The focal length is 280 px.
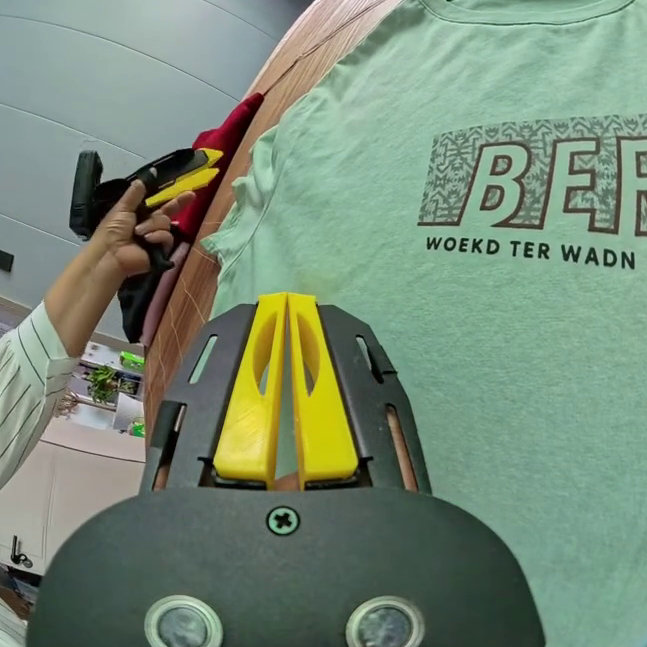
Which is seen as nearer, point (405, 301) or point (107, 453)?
point (405, 301)

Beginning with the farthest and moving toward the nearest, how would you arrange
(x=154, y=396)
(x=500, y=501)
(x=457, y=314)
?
(x=154, y=396) → (x=457, y=314) → (x=500, y=501)

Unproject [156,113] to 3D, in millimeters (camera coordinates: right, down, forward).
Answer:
(-955, -1236, 1150)

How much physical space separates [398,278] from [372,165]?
3.70 inches

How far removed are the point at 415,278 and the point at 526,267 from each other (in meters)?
0.056

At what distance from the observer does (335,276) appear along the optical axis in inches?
7.14

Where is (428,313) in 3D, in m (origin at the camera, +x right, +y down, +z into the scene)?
(0.051, -0.004, 0.130)

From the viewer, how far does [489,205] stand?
116mm

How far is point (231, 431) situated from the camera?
2.62 inches

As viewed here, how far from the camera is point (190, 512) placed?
44mm

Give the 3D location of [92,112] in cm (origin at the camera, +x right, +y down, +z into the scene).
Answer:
(-128.0, -119.4, 92.5)

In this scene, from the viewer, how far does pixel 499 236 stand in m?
0.110

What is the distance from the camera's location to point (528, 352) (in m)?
0.091

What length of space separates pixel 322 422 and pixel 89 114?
1964 millimetres

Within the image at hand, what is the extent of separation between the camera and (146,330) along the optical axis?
63.6 cm

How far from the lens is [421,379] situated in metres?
0.124

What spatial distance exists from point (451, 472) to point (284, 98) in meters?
0.599

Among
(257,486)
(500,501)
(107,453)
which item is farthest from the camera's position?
(107,453)

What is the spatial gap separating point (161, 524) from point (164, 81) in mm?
2023

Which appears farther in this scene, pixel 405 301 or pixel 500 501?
pixel 405 301

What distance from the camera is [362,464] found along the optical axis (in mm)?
65

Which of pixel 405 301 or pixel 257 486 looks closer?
pixel 257 486

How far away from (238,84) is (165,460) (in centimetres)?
209.6
